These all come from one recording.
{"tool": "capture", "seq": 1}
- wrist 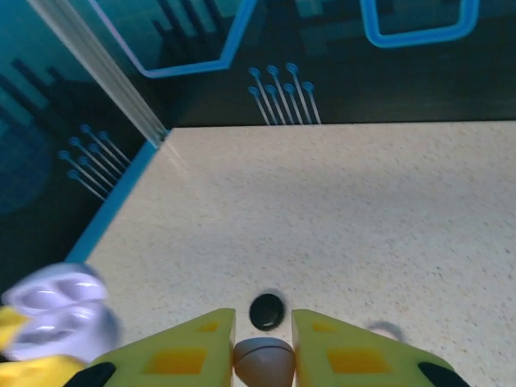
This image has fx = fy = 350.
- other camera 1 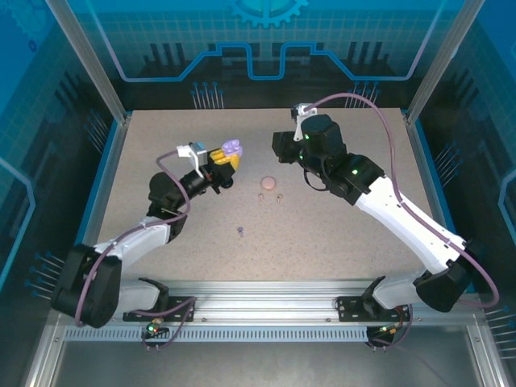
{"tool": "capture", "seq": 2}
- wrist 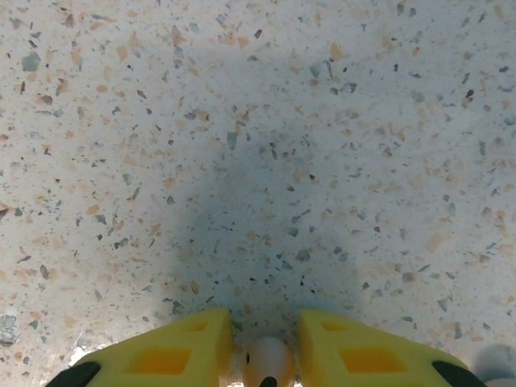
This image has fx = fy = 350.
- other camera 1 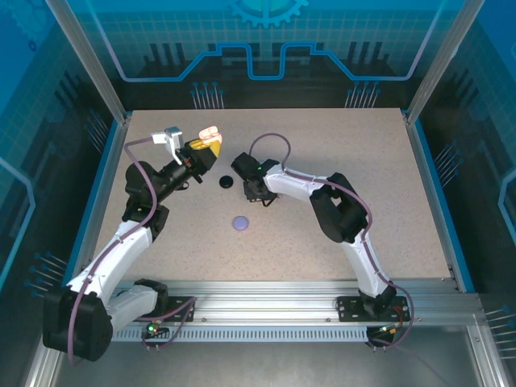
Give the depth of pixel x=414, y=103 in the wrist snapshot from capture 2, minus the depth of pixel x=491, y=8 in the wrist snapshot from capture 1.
-31.7 centimeters
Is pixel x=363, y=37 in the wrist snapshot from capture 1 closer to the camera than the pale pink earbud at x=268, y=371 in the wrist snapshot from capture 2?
Nope
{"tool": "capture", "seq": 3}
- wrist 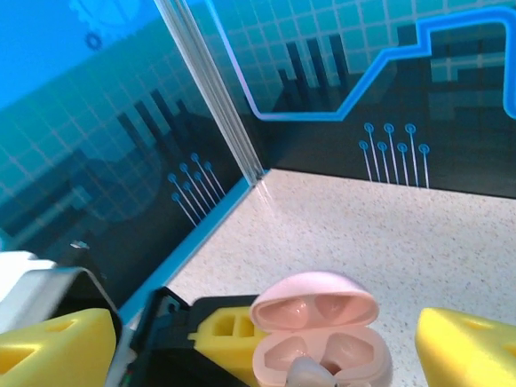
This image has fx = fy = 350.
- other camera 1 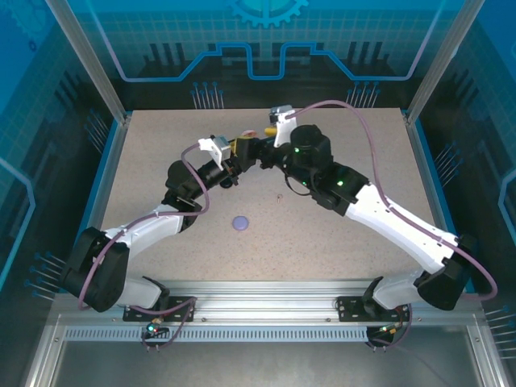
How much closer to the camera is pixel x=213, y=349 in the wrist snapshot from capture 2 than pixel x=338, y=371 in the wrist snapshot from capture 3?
5.2 centimeters
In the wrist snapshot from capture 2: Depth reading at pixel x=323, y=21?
8.8 centimeters
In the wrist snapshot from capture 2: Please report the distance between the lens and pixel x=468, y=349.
9.5 centimeters
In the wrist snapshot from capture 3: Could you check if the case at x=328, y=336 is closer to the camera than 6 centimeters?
Nope
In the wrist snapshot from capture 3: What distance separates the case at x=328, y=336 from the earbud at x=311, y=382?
2.1 centimeters
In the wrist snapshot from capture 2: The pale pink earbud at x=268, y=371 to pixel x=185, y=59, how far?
8.0 centimeters
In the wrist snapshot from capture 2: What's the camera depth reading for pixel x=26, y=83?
8.8 centimeters
